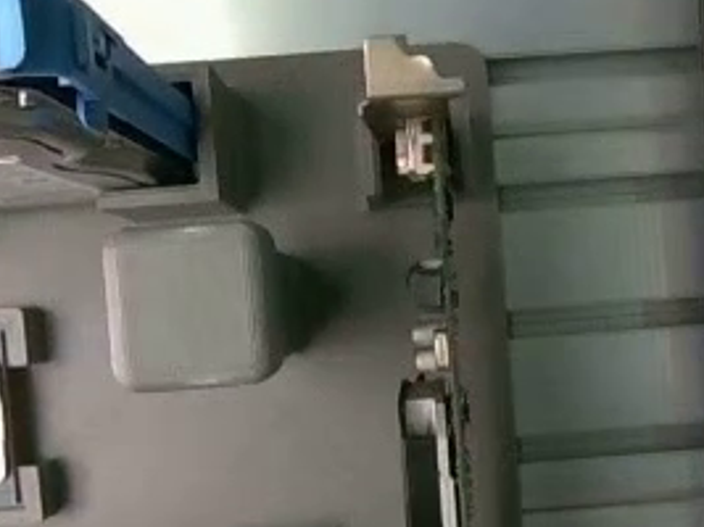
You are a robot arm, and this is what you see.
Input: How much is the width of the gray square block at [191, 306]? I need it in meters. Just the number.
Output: 0.03
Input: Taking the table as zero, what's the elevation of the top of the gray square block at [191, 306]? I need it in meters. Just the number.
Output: 0.15
